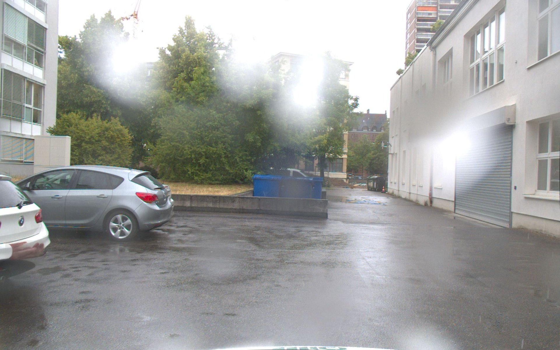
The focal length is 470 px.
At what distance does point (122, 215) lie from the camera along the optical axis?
31.9ft

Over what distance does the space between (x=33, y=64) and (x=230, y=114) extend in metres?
11.2

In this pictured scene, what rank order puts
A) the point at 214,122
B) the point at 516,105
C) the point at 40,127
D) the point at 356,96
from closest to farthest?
the point at 516,105, the point at 214,122, the point at 40,127, the point at 356,96

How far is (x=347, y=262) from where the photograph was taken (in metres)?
8.38

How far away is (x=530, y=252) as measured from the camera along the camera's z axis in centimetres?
964

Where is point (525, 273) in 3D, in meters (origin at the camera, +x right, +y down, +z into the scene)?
(3.89, 1.56, 7.61)

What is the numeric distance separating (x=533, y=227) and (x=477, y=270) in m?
7.12

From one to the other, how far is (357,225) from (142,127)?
1194 inches

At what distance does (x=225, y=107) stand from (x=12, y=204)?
21.8 m

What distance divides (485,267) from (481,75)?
1298 cm

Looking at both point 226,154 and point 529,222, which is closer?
point 529,222

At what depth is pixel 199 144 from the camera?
23508mm

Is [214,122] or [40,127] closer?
[214,122]

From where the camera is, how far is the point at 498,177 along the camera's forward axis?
16.4 metres

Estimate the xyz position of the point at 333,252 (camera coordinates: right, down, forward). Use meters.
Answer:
(0.98, 1.53, 9.41)

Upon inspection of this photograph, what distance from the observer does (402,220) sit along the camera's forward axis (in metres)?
16.2

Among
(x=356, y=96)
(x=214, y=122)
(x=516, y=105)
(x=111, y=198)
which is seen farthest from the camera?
(x=356, y=96)

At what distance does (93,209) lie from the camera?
971cm

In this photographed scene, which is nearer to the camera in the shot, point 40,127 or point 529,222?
point 529,222

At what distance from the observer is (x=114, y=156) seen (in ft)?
79.2

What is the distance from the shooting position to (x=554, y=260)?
28.8 ft

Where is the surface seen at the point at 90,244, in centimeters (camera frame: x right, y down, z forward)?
(-384, 137, 934)

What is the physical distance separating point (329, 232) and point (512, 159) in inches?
280
